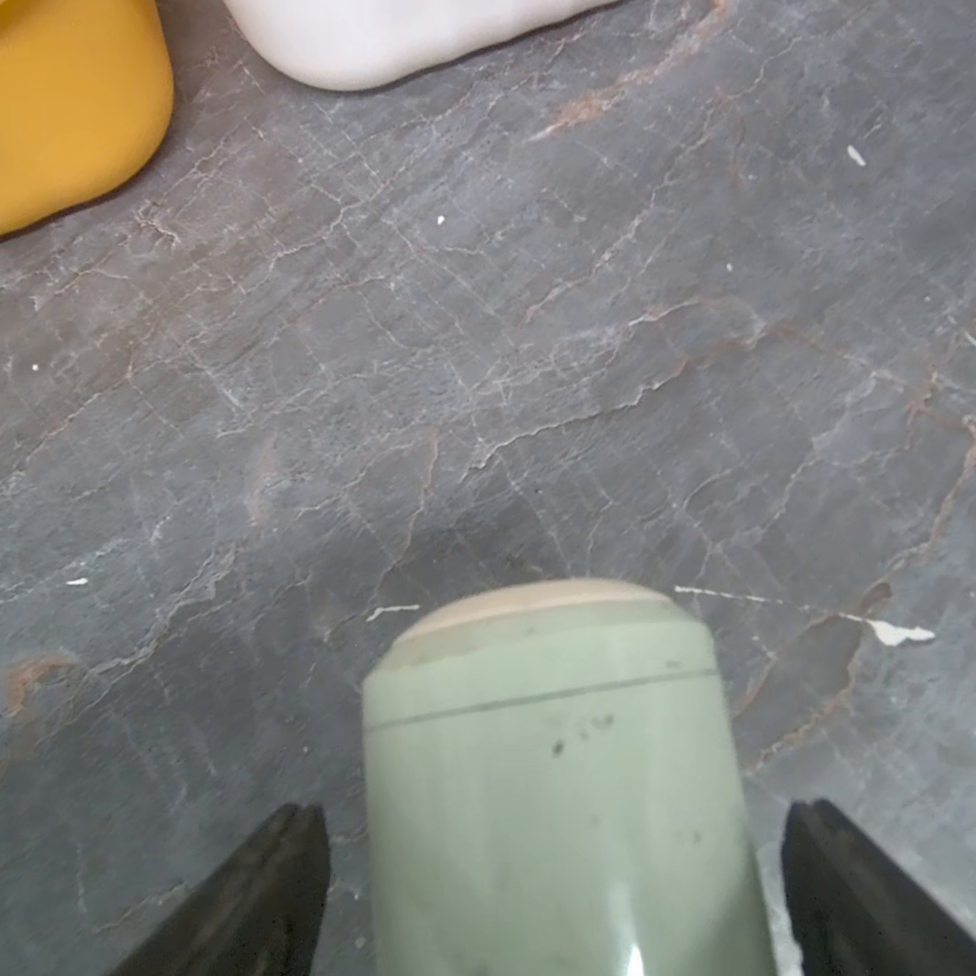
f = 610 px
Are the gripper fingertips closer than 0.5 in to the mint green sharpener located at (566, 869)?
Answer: No
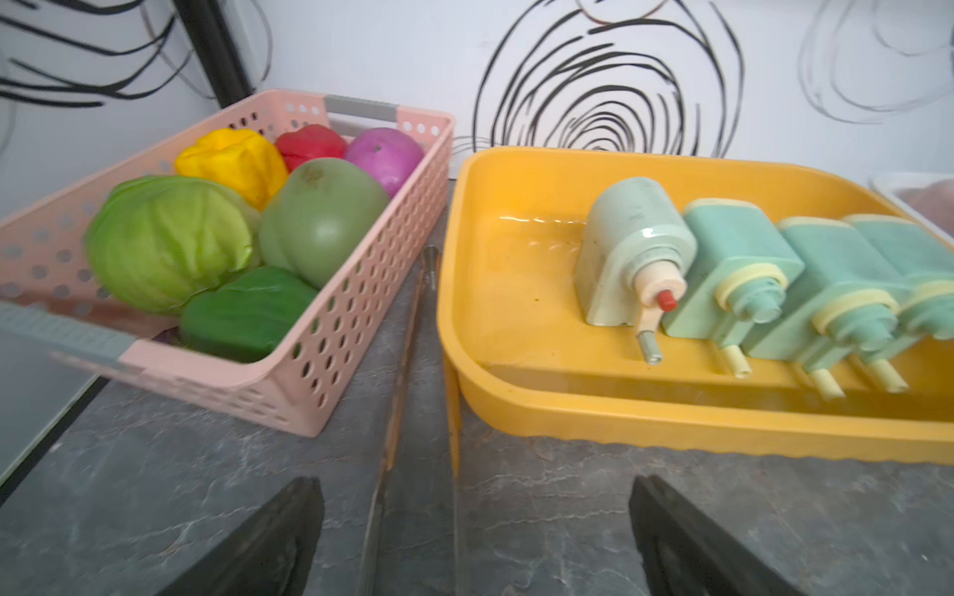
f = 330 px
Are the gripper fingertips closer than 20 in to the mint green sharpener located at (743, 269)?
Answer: Yes
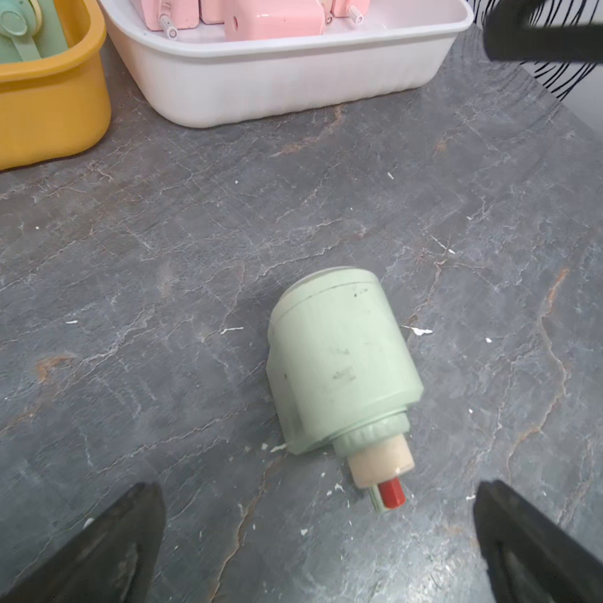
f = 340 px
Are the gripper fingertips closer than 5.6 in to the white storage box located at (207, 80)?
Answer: No
